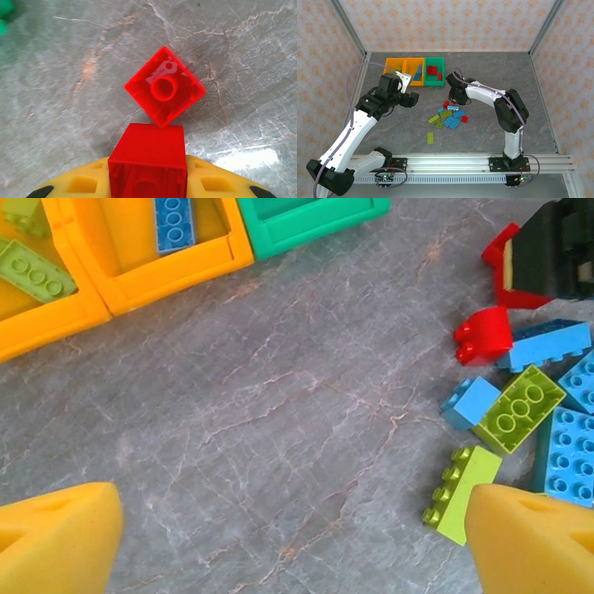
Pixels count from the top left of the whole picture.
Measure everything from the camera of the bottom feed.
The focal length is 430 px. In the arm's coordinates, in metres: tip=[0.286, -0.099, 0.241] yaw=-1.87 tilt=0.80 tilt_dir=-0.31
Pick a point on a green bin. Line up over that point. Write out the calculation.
Green bin: pixel (319, 216)
Spot straight below the gripper: (295, 499)
Error right in the image ~ 0.023 m
Error up in the image ~ 0.212 m
Image right, in the arm's axes = (cos(yaw), sin(yaw)) = (cos(-1.87), sin(-1.87)) = (-0.295, -0.956)
Image up, in the arm's axes = (-sin(yaw), cos(yaw)) = (0.956, -0.295)
Move = error right * image right + error up * image up = 0.023 * (-0.295, -0.956) + 0.212 * (0.956, -0.295) = (0.196, -0.085) m
Target = tip + move = (0.286, -0.099) + (0.196, -0.085) = (0.482, -0.184) m
Length of the move = sqrt(0.196**2 + (-0.085)**2) = 0.214 m
Lined up before moving (within 0.02 m)? 0.214 >= 0.02, so no
